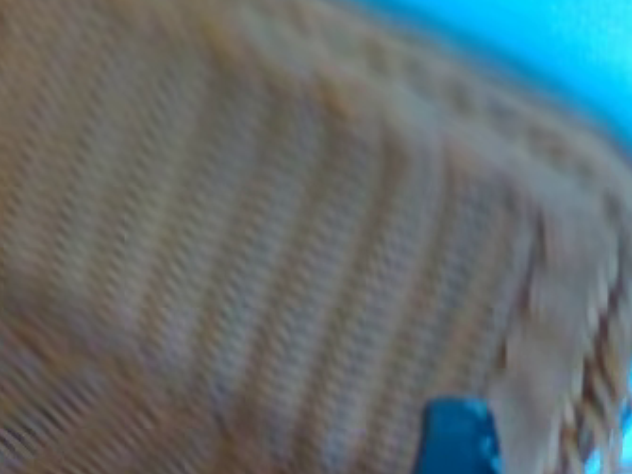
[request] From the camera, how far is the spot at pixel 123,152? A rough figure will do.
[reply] around 486 millimetres
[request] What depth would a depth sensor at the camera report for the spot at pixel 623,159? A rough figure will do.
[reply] around 418 millimetres
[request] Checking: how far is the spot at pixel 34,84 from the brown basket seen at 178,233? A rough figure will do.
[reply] around 89 millimetres
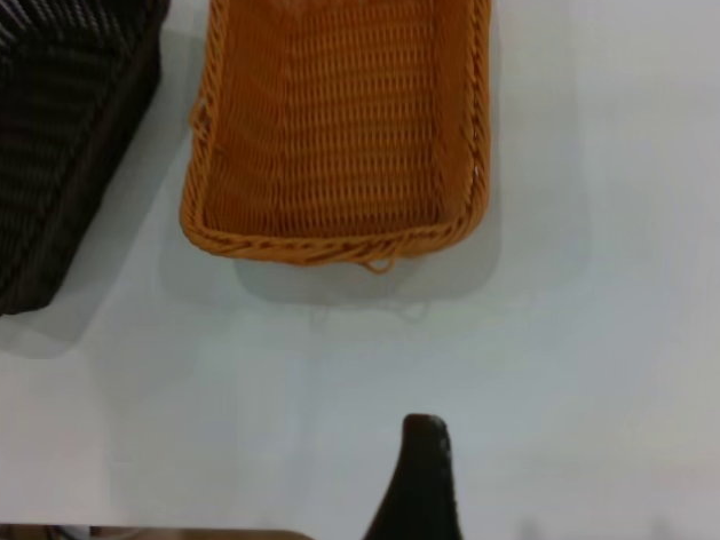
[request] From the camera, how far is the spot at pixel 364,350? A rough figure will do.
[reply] around 480 millimetres
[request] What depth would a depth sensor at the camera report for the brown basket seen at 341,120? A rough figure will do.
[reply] around 544 millimetres
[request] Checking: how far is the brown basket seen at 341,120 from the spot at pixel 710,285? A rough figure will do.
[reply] around 285 millimetres
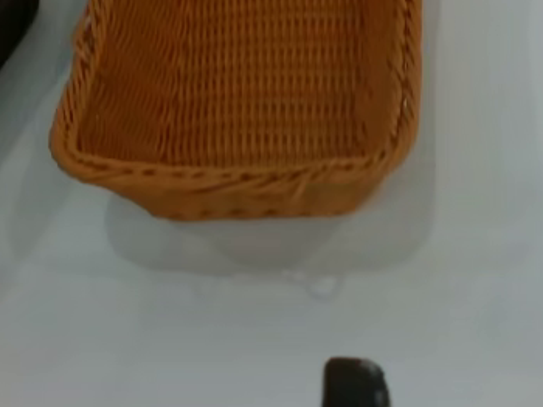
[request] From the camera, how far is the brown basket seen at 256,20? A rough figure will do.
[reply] around 630 millimetres
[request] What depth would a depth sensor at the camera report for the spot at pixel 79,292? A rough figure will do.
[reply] around 550 millimetres
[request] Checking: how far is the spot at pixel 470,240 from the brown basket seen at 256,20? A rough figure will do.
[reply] around 213 millimetres
